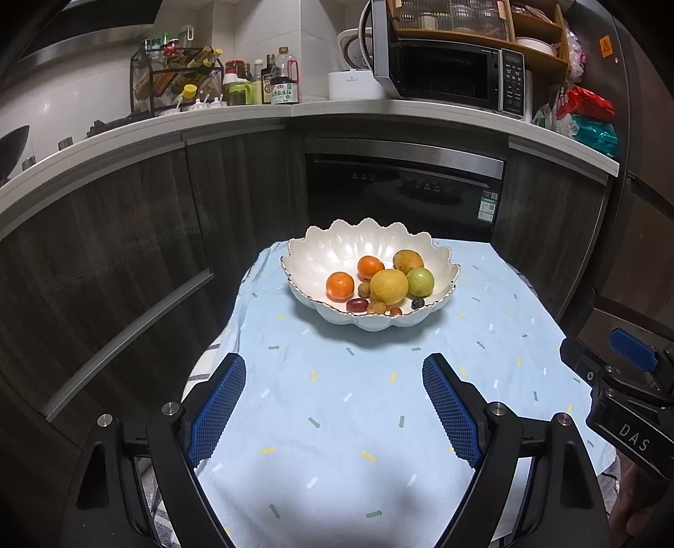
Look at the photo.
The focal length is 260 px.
In terms of distance from the camera, by what margin does the surface at (x=149, y=304) exceed the pale blue confetti-print cloth located at (x=358, y=422)?
(a) 18.3 in
(b) 83.8 in
(c) 39.2 in
(d) 8.6 in
=> d
Which has the lower depth value, the surface at (x=505, y=198) or the surface at (x=148, y=124)?
(a) the surface at (x=505, y=198)
(b) the surface at (x=148, y=124)
=> b
Between the scalloped glossy white bowl located at (x=324, y=249) and the pale blue confetti-print cloth located at (x=358, y=422), how far is it?
(a) 12.6 in
(b) 18.4 in
=> a
Which lies at a shorter distance from the camera: the scalloped glossy white bowl located at (x=324, y=249) or the surface at (x=267, y=395)?
(a) the scalloped glossy white bowl located at (x=324, y=249)
(b) the surface at (x=267, y=395)
=> b
